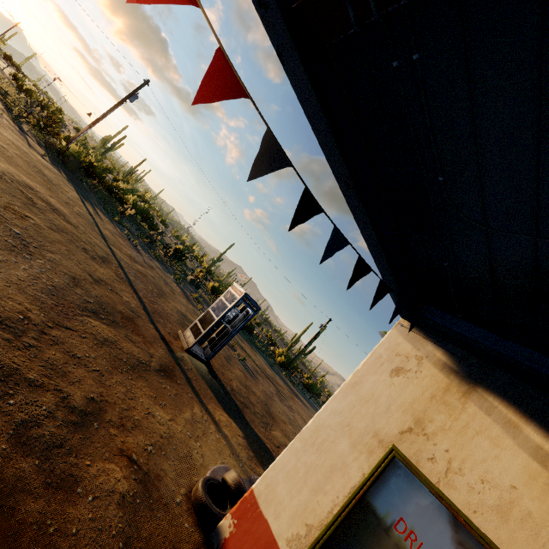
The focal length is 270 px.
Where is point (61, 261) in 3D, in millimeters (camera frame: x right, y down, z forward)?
(-5120, -319, 6594)

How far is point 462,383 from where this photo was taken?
10.8 feet

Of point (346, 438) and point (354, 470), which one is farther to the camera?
point (346, 438)

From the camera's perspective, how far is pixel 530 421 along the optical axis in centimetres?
277

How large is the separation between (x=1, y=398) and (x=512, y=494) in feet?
16.8

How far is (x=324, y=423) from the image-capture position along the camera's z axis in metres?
3.82

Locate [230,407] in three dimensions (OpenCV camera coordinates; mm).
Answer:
(-1303, 3933, 8094)

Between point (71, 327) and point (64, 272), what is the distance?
6.75 ft

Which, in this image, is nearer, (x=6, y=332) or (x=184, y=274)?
(x=6, y=332)

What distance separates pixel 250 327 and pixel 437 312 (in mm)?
27161

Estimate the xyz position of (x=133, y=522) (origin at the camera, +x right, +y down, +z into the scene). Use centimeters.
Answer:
(-152, 268, 296)

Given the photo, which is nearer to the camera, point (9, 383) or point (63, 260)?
point (9, 383)

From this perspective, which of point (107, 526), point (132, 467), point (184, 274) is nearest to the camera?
point (107, 526)

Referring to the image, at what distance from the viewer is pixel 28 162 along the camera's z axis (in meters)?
11.1

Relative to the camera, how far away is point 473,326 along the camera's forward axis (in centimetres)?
344

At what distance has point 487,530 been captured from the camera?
246 centimetres

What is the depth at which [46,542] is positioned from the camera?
2.28 meters

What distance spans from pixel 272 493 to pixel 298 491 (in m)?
0.38

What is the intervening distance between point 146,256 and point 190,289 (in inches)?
219

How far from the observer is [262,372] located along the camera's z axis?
18750mm

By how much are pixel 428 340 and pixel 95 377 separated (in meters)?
4.99

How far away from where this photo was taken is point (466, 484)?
8.91ft

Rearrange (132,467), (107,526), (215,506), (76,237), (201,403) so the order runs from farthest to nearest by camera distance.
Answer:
(76,237)
(201,403)
(215,506)
(132,467)
(107,526)
